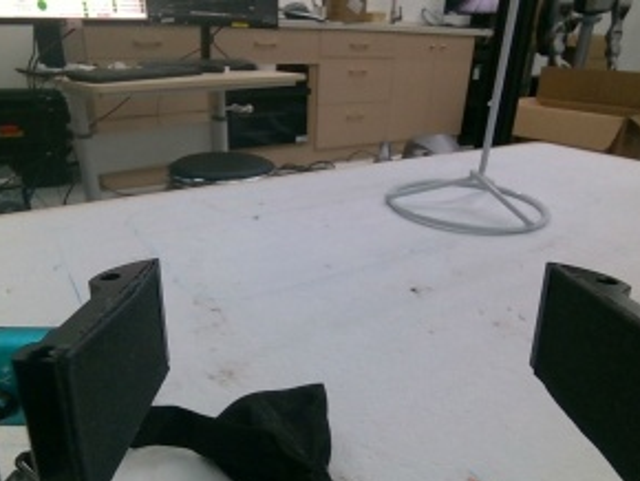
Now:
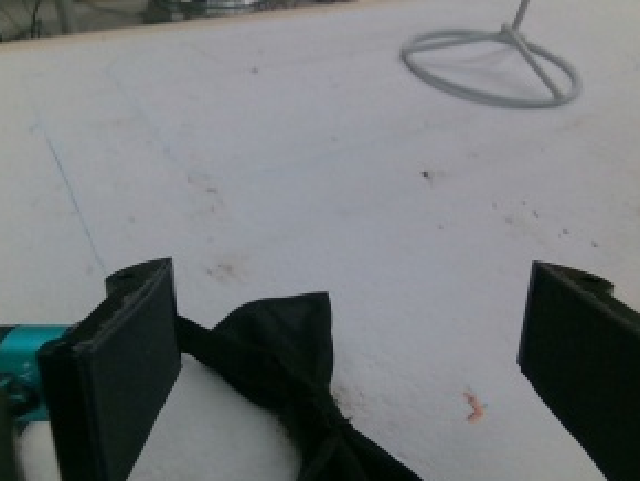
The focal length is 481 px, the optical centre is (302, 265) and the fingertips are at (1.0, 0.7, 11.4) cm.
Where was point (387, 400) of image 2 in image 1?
out of view
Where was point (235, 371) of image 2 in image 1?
[232, 458]
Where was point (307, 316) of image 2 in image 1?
[304, 404]
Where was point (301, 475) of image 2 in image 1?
out of view
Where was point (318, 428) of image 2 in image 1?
out of view
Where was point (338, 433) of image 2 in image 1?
out of view
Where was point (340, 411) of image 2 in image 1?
out of view
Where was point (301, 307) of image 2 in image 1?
[297, 397]
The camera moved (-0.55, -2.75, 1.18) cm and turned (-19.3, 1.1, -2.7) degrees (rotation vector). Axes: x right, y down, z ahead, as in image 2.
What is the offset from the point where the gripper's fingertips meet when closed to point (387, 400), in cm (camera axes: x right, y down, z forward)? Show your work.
Same point in image 1: out of view, so can't triangulate
Depth: about 16.5 cm
Right of the camera = (x - centre x) * depth / focal length = (387 - 302) * 16.5 / 481 = 2.9 cm
Down from the camera = (y - centre y) * depth / focal length = (400 - 265) * 16.5 / 481 = 4.6 cm
Offset = (right, down, depth) - fingertips = (2.9, 4.6, 16.5) - (1.0, 0.7, 11.4) = (1.9, 3.9, 5.1) cm
Between the fingers? no
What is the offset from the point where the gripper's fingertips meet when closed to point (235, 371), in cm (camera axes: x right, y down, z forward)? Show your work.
Same point in image 1: (232, 458)
Lens distortion: small
Without the rotation = (232, 458) rotated by (19.3, -1.1, 2.7) degrees = (223, 283)
Parallax in y = 283 - 371 = -88 px
Pixels from centre = 283 - 265 = 18 px
Depth = (focal length * move down - pixels from centre * move ahead) / parallax = (481 * (-2.75) - 18 * 1.18) / (-88) = (-1322.75 - 21.24) / (-88) = -1343.99 / (-88) = 15.3 cm
Right of the camera = (x - centre x) * depth / focal length = (235 - 302) * 15.3 / 481 = -2.1 cm
Down from the camera = (y - centre y) * depth / focal length = (371 - 265) * 15.3 / 481 = 3.4 cm
Offset = (right, down, depth) - fingertips = (-2.1, 3.4, 15.3) - (1.0, 0.7, 11.4) = (-3.1, 2.7, 3.9) cm
Between the fingers? no
